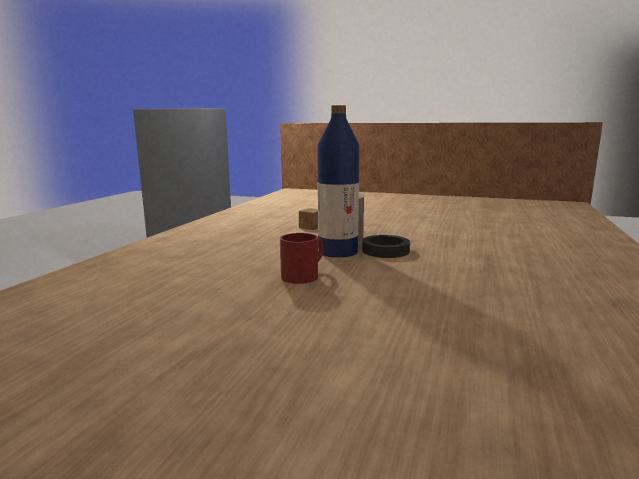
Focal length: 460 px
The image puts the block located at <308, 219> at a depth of 120.6 cm.
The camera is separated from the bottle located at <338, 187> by 92.7 cm.
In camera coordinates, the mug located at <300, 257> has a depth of 80.1 cm.
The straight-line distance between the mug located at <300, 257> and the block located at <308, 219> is 41.4 cm.
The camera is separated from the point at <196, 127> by 223.2 cm.
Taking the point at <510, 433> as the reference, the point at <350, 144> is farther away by 48.8 cm.
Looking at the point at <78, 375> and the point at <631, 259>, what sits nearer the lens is the point at <78, 375>.
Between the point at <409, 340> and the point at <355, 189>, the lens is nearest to the point at <409, 340>.
